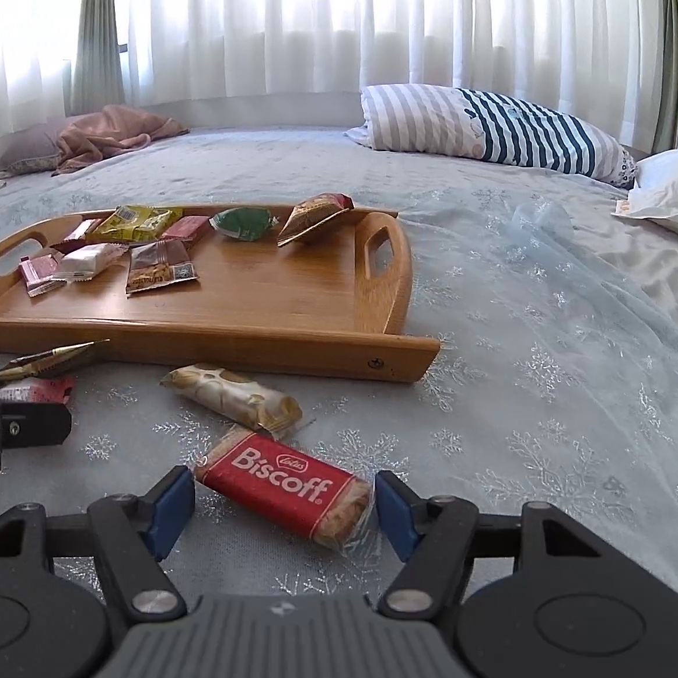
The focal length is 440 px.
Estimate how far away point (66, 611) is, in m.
0.050
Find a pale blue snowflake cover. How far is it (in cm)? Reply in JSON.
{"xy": [551, 380], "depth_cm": 21.6}
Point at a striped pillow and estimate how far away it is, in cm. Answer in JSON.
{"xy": [492, 126], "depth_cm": 95.8}
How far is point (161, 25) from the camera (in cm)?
126.4
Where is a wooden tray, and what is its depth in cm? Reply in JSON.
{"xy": [266, 304], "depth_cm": 27.8}
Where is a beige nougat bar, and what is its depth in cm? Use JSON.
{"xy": [231, 400], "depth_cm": 19.1}
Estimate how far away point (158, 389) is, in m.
0.219
